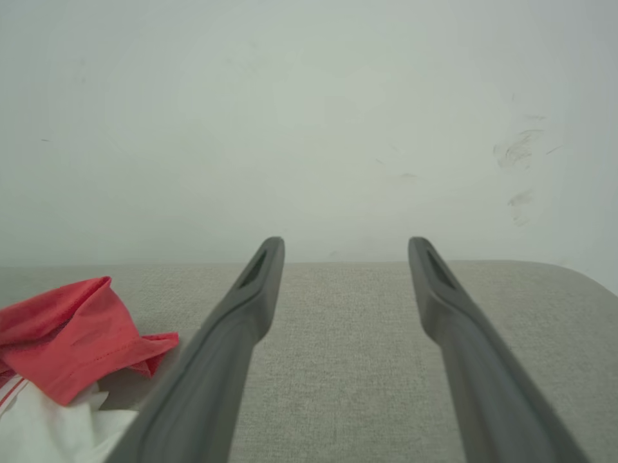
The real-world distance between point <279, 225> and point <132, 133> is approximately 29.7 cm.
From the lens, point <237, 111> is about 53.7 cm away.
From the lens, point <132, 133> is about 57.3 cm away.
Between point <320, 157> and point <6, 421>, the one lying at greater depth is point <320, 157>.
